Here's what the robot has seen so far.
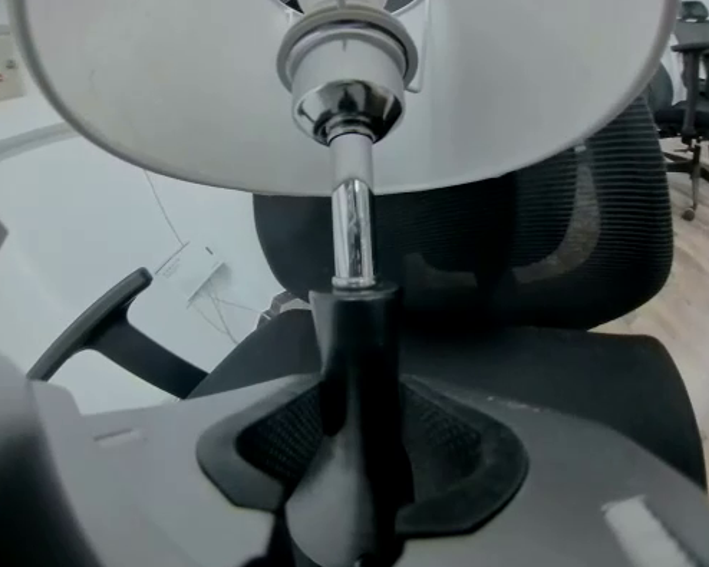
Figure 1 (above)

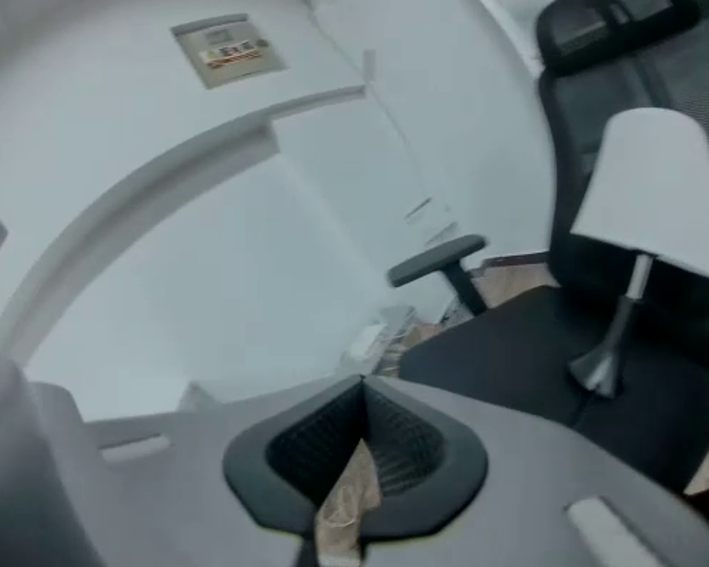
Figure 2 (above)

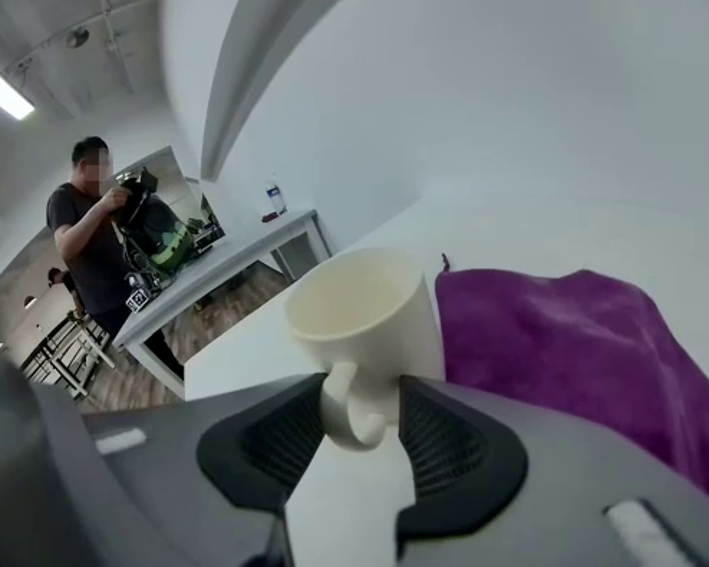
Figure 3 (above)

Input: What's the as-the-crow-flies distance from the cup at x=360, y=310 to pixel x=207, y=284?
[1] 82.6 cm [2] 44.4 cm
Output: [1] 82.6 cm
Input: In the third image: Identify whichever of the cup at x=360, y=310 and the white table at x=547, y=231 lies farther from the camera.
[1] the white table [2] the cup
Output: [1] the white table
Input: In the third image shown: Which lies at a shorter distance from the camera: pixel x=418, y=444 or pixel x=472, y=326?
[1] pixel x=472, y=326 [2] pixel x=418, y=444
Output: [2] pixel x=418, y=444
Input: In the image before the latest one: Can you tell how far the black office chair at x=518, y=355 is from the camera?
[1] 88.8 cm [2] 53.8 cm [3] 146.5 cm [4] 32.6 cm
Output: [4] 32.6 cm
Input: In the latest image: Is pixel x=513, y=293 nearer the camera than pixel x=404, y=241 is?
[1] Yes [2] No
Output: [1] Yes
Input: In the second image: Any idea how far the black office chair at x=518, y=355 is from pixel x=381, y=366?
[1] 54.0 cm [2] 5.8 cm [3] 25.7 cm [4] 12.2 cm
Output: [1] 54.0 cm
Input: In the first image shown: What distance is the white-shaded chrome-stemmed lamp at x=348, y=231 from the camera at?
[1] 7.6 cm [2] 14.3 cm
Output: [1] 7.6 cm
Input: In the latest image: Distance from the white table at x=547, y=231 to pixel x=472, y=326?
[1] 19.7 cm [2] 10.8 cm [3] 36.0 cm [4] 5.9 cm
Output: [1] 19.7 cm
